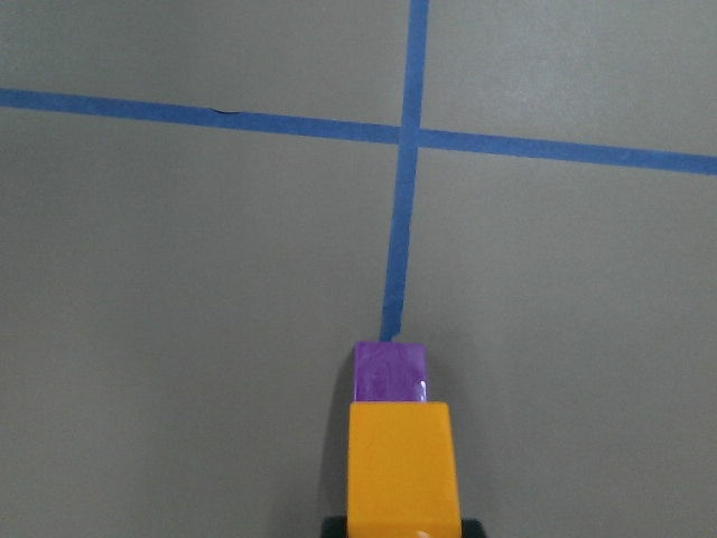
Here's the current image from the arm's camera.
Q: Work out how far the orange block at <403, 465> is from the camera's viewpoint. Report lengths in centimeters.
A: approximately 16.4cm
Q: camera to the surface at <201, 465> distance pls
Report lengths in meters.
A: approximately 0.238m
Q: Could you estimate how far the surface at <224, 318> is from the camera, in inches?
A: approximately 9.8in
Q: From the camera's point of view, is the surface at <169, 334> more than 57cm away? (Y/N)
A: N
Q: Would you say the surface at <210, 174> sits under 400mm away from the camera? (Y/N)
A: Y
